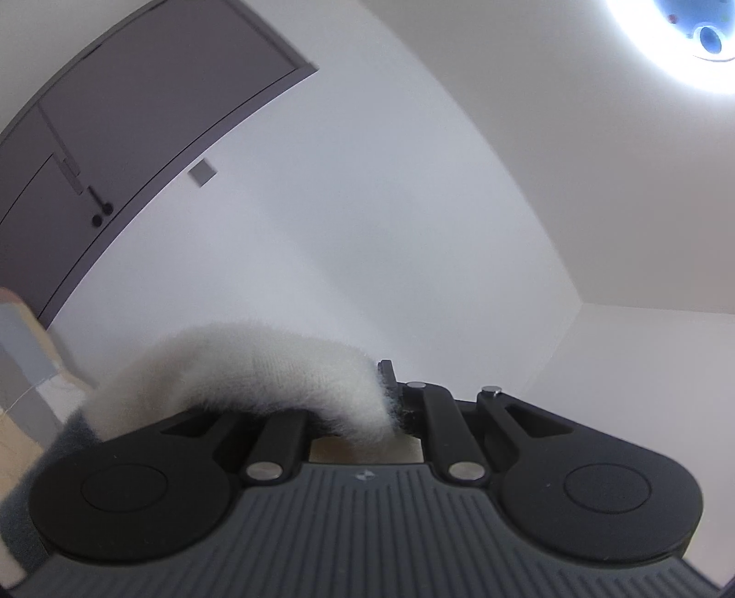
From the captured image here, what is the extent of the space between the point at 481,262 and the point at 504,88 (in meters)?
0.828

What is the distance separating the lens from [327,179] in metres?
1.342

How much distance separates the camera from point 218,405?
81 mm

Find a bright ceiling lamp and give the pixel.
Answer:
(688, 37)

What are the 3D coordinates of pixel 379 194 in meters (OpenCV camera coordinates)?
(0.045, -0.404, 1.417)

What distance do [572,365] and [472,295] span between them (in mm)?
802

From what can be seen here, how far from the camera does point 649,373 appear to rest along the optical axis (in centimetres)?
127.7

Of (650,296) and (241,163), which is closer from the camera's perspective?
(241,163)

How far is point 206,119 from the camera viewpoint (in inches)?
47.09

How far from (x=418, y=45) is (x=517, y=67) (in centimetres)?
48.6

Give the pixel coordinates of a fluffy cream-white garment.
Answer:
[238,367]

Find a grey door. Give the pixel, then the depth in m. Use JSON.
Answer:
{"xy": [114, 123], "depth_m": 1.045}

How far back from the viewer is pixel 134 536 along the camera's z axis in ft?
0.115

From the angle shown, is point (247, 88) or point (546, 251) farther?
point (546, 251)

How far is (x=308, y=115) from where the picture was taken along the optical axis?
1.305 meters

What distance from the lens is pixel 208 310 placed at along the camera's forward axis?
121.2 centimetres

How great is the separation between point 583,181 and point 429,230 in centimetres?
78.1

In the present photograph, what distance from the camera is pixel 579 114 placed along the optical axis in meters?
1.075

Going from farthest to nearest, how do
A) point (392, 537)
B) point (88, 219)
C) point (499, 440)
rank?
point (88, 219) → point (499, 440) → point (392, 537)

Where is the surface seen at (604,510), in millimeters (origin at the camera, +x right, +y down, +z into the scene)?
(42, 39, 40)
